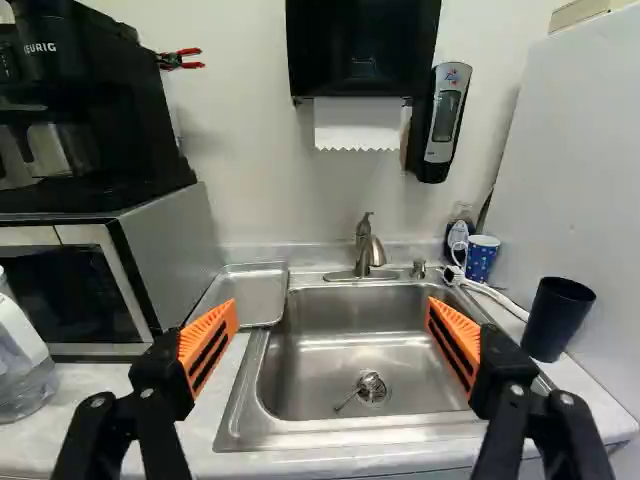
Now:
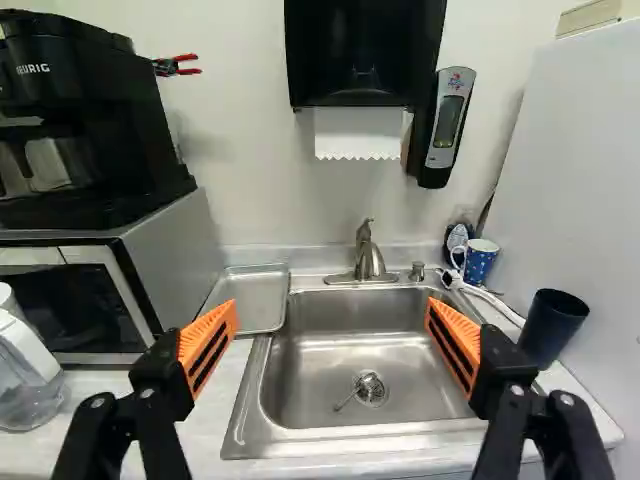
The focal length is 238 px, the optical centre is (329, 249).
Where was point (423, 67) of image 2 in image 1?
[421, 59]
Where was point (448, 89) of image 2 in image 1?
[445, 84]
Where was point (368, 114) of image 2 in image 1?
[367, 105]
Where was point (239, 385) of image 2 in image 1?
[235, 378]
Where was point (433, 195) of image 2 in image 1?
[432, 191]
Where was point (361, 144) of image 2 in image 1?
[360, 135]
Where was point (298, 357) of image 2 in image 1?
[297, 356]
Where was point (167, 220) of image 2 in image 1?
[166, 208]
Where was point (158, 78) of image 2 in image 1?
[162, 71]
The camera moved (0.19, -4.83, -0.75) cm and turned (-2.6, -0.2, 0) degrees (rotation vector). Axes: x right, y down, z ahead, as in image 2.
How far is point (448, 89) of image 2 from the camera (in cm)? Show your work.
Same point in image 1: (445, 84)
Lens distortion: small
With the camera's turn undone = (445, 84) rotated by (2.6, 0.2, 0) degrees = (450, 67)
Disparity in y = 67 - 89 = -22 px
Pixels from centre = 67 - 249 = -182 px
Depth = (focal length * move down - pixels from centre * move ahead) / disparity = (238 * (-4.83) - (-182) * (-0.75)) / (-22) = (-1149.54 - 136.5) / (-22) = -1286.04 / (-22) = 58.5 cm
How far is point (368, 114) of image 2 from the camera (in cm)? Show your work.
Same point in image 1: (367, 105)
Lens distortion: small
With the camera's turn undone = (367, 105) rotated by (2.6, 0.2, 0) degrees = (369, 90)
Disparity in y = 90 - 114 = -24 px
Pixels from centre = 90 - 249 = -159 px
Depth = (focal length * move down - pixels from centre * move ahead) / disparity = (238 * (-4.83) - (-159) * (-0.75)) / (-24) = (-1149.54 - 119.25) / (-24) = -1268.79 / (-24) = 52.9 cm
